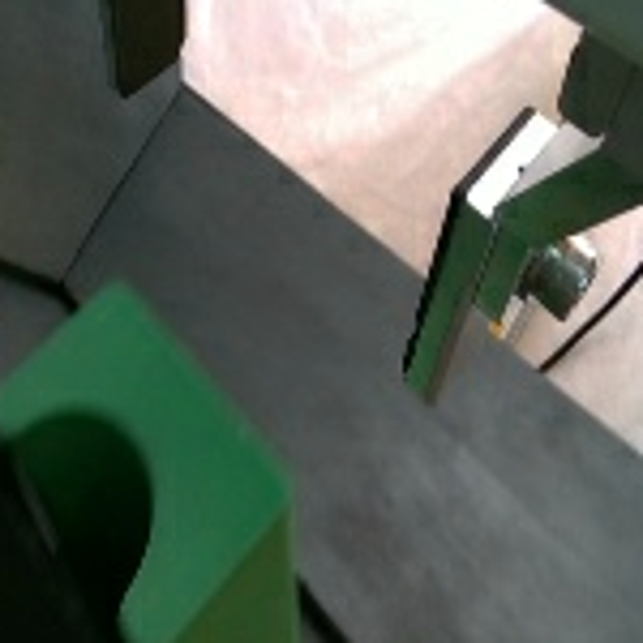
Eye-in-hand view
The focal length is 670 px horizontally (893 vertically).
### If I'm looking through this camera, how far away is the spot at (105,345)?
roughly 141mm

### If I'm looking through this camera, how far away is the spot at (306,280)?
roughly 471mm

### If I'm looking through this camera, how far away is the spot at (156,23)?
roughly 147mm

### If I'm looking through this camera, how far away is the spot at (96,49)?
roughly 504mm

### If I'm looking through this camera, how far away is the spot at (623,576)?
roughly 368mm

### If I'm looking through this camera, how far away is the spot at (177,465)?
roughly 127mm

